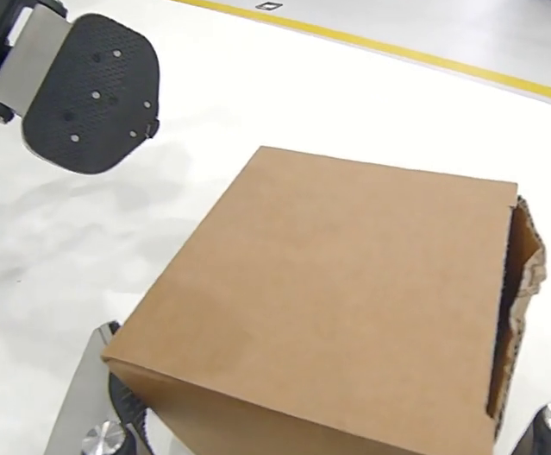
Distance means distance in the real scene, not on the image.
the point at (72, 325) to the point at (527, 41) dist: 245.3 centimetres
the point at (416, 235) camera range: 9.4 centimetres
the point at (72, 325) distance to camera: 20.4 centimetres
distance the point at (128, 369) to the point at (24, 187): 24.3 centimetres
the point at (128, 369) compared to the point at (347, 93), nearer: the point at (128, 369)
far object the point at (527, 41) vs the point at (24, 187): the point at (527, 41)
